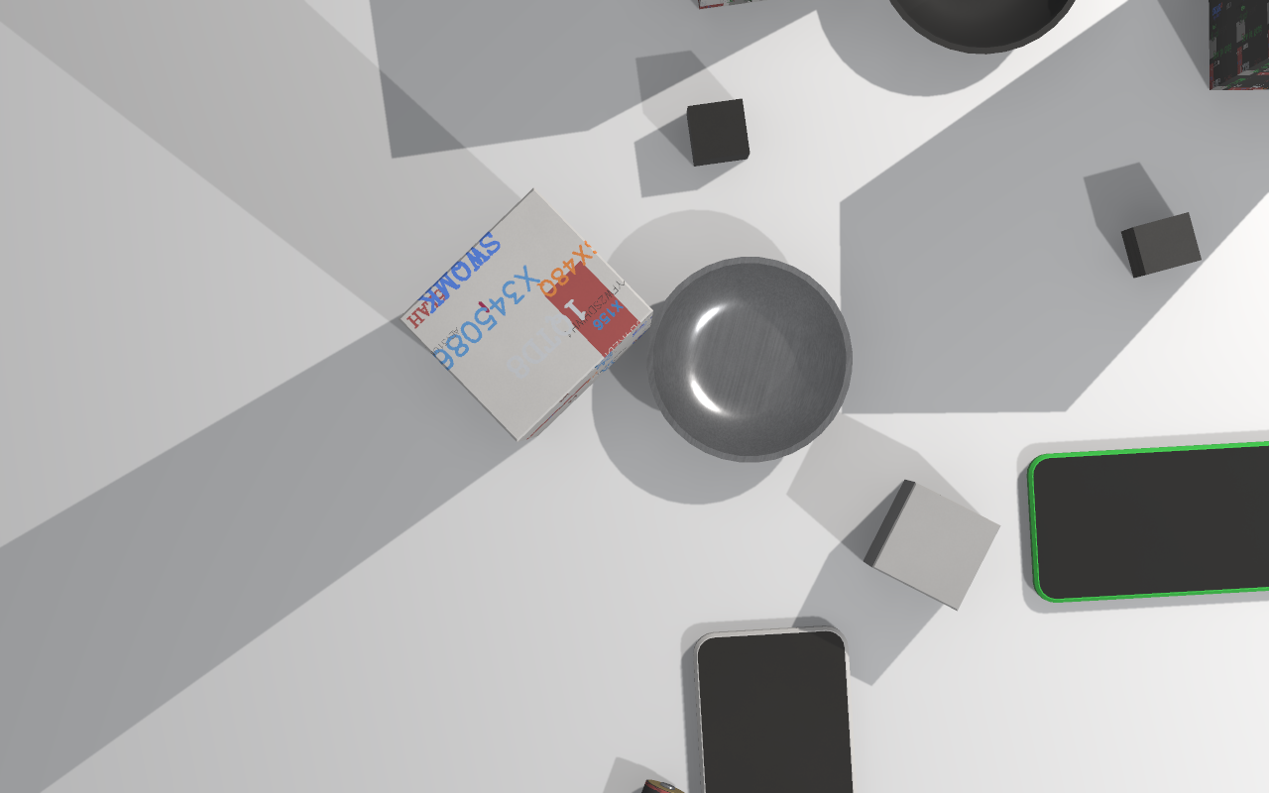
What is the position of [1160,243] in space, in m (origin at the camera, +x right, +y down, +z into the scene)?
(0.243, -0.071, 1.077)

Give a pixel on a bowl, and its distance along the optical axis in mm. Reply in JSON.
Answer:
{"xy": [749, 359], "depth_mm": 1100}

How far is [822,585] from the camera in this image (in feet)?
3.619

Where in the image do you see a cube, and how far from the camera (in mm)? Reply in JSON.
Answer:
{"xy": [931, 543], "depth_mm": 1060}

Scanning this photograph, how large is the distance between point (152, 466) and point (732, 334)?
282mm

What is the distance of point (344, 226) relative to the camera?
1104 millimetres

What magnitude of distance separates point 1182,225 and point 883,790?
0.981ft

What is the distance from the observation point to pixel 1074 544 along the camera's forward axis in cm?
109.5

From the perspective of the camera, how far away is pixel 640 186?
1.104 meters

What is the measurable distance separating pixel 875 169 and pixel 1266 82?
0.184 meters

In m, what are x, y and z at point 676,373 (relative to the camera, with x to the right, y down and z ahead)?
(0.020, -0.011, 1.093)

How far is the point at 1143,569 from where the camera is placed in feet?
3.592

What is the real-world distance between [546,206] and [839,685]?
31.1 centimetres

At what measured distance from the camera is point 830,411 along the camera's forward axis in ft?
3.536

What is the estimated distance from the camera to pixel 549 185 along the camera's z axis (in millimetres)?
1104

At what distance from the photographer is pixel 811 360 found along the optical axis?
3.599 ft
